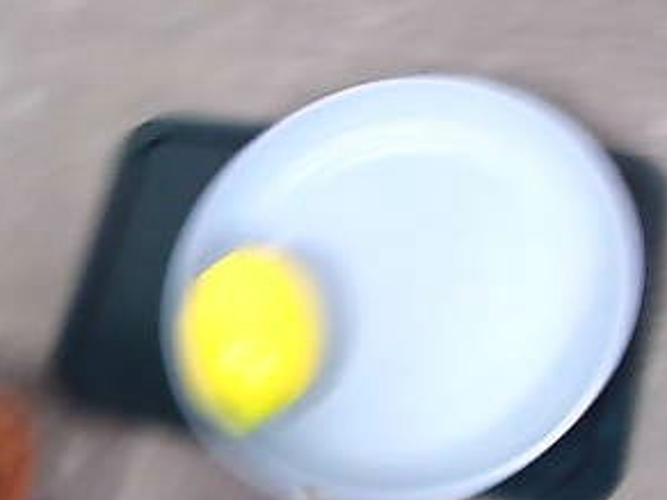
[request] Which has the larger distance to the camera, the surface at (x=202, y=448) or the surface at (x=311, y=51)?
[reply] the surface at (x=311, y=51)
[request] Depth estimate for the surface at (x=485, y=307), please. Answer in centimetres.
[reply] approximately 44.3cm
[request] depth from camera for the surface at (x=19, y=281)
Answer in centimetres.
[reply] approximately 51.7cm
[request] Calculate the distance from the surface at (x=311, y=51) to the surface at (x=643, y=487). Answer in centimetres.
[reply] approximately 26.3cm
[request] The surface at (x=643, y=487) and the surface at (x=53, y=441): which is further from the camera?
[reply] the surface at (x=53, y=441)
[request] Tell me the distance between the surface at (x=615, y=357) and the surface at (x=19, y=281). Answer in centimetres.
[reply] approximately 29.3cm
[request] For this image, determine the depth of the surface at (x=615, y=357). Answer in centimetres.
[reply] approximately 39.9cm
